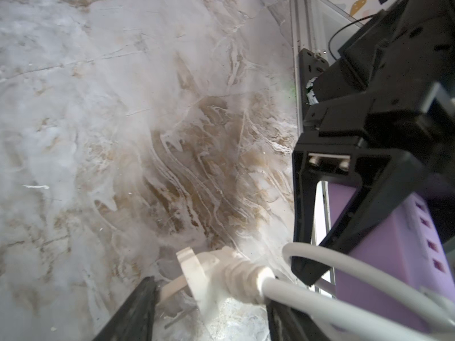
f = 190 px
shift to point the fingers at the plug at 207,274 (centimetres; use signs: + is right and up) = -0.2, 0.4
